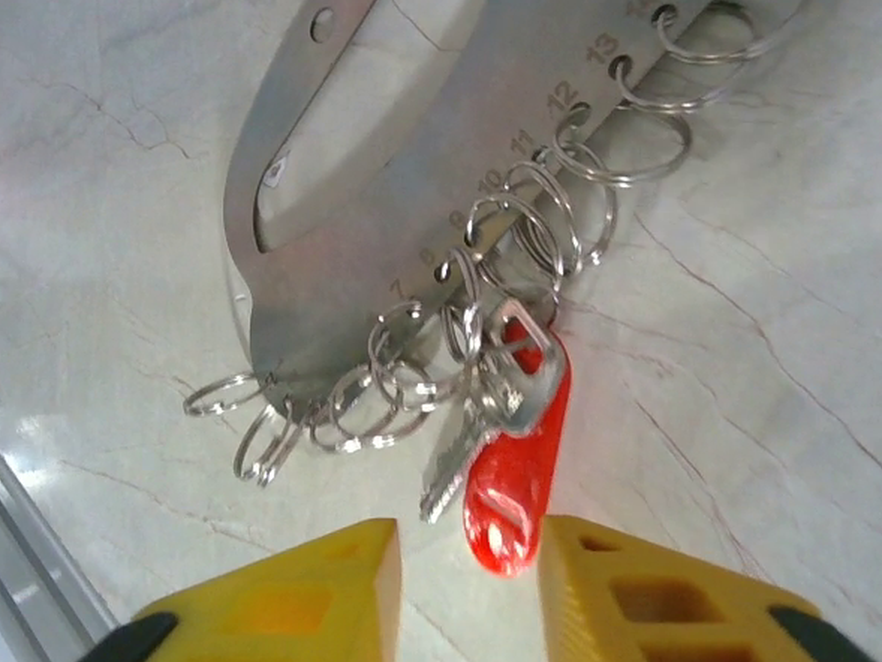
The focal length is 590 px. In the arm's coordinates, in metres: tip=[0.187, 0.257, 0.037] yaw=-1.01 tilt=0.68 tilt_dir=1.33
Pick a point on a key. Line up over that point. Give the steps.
Key: at (511, 460)
Going straight down, the gripper lands at: (523, 513)
Gap right in the image ~ -0.003 m
Gap up in the image ~ 0.010 m
Image right, in the arm's axes = (cos(yaw), sin(yaw)) = (cos(-1.01), sin(-1.01)) = (0.532, -0.847)
Image up, in the arm's axes = (-sin(yaw), cos(yaw)) = (0.847, 0.532)
Move = gap right * image right + gap up * image up = -0.003 * (0.532, -0.847) + 0.010 * (0.847, 0.532) = (0.007, 0.008) m
Target = tip + move = (0.187, 0.257) + (0.007, 0.008) = (0.194, 0.265) m
Distance to move = sqrt(0.007**2 + 0.008**2) = 0.011 m
Lined up before the move (within 0.02 m)? 0.011 < 0.02, so yes
